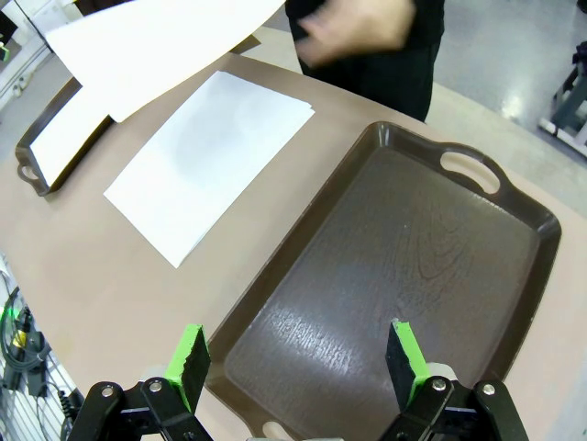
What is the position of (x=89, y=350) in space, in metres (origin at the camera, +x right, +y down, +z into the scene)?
(-0.293, 0.172, 0.385)

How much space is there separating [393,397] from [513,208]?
26.9cm

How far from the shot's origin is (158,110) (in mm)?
536

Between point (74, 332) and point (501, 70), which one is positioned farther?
point (501, 70)

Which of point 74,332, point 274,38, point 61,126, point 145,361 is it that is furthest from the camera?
point 274,38

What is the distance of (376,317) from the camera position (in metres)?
0.340

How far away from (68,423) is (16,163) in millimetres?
613

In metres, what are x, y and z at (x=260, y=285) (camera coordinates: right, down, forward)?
(-0.038, 0.061, 0.359)

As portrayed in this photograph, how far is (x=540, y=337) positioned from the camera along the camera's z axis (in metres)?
0.298

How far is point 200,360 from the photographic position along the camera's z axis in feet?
0.398

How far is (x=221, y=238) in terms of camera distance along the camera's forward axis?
1.357 feet

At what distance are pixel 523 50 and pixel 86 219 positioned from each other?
2600 millimetres

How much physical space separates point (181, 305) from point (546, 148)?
6.136ft

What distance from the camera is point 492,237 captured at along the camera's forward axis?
348 millimetres

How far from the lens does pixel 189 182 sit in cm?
45.7

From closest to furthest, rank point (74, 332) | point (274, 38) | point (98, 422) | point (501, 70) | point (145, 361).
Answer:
point (98, 422) < point (145, 361) < point (74, 332) < point (501, 70) < point (274, 38)

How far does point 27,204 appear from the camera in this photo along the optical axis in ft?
1.726

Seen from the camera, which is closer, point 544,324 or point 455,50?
point 544,324

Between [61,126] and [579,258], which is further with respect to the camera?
[61,126]

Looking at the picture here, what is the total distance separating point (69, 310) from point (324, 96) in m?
0.516

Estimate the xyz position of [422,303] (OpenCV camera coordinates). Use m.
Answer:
(0.139, 0.080, 0.337)

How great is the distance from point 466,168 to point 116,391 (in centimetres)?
42.8

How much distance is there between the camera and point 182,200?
0.447 meters
